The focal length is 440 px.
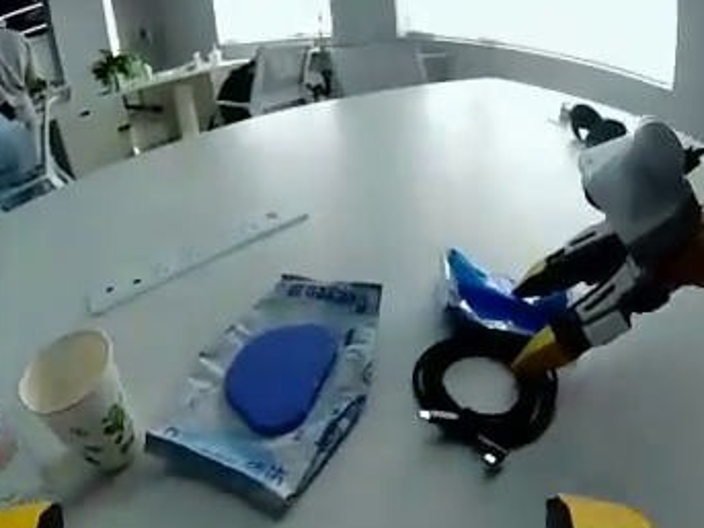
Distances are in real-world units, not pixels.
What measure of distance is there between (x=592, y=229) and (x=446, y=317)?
152 mm

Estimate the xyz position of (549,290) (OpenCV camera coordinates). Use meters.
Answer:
(0.173, 0.018, 0.353)

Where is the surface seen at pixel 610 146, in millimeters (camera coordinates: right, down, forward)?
(176, -84, 250)

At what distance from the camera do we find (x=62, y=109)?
230.6 centimetres

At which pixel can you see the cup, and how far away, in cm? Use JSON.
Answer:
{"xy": [81, 399], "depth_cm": 20.0}

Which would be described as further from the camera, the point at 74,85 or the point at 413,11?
the point at 74,85

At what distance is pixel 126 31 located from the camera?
205.10 inches

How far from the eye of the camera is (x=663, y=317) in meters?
0.372

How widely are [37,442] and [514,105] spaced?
54.61 inches

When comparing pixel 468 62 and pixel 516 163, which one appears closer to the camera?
pixel 516 163

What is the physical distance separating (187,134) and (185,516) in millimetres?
3966

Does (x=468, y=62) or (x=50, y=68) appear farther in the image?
(x=50, y=68)

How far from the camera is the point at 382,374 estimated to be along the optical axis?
0.322 m

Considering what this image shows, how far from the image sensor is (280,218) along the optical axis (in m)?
0.557

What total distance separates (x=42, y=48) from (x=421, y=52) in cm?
481.0

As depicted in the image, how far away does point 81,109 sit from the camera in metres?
2.410

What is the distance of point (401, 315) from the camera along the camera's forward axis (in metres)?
0.384

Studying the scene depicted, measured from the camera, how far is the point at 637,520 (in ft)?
0.255
